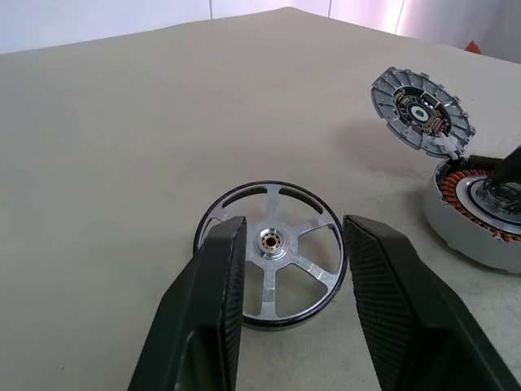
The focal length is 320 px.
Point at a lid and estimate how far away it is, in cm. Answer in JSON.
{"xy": [427, 117], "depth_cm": 26.3}
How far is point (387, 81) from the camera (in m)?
0.26
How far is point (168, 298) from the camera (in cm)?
6.9
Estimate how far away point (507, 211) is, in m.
0.21
